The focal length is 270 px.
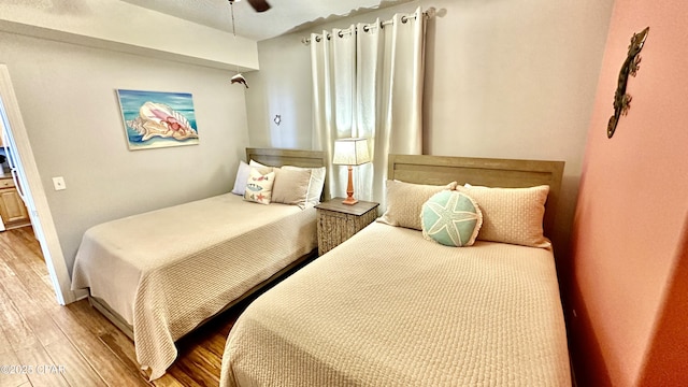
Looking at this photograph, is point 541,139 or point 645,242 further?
point 541,139

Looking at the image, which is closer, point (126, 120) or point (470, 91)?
point (470, 91)

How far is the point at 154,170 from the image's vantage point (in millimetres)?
2865

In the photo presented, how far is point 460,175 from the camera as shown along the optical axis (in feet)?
7.30

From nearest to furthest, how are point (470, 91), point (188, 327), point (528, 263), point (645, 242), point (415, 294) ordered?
point (645, 242) < point (415, 294) < point (528, 263) < point (188, 327) < point (470, 91)

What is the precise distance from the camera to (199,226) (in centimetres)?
225

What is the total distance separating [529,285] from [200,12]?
3239 millimetres

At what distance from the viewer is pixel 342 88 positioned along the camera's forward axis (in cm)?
271

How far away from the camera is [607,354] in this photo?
3.33 feet

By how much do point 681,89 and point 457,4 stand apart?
1.79 metres

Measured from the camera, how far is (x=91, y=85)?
2365 millimetres

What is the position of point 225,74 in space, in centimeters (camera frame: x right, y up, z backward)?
(-148, 148, -336)

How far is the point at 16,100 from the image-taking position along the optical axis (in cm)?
202

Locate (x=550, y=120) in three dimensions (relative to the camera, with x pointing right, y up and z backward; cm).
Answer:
(150, 52, -195)

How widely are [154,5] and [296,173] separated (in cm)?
185

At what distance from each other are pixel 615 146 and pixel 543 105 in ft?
2.76

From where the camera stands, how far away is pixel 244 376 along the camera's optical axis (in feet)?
3.78

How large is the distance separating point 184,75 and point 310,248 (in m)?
2.35

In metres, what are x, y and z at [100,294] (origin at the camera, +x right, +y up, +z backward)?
(-1.84, -0.76, -2.03)

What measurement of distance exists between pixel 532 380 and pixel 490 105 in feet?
6.21

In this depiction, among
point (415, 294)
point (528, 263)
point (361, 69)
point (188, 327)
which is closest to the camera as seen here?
point (415, 294)

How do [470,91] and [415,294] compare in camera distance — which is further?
[470,91]

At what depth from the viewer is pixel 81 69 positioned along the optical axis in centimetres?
230
